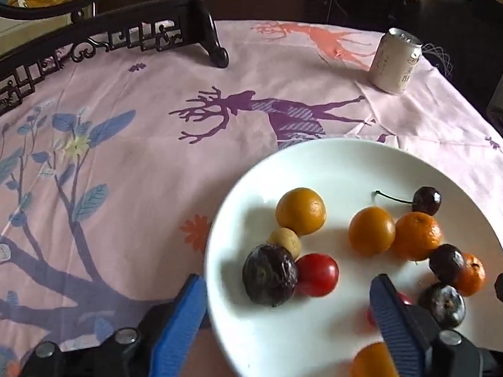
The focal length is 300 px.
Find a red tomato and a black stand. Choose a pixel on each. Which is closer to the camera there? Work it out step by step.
Red tomato: at (317, 274), depth ~ 18.8 cm
Black stand: at (91, 33), depth ~ 28.9 cm
Comparison: 18.8 < 28.9
Answer: red tomato
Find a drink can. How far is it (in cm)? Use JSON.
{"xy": [396, 61], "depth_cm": 37.2}
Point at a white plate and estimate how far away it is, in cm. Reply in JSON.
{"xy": [267, 358], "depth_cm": 16.6}
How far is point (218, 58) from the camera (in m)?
0.380
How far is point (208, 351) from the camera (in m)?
0.174
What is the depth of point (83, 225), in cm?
21.0
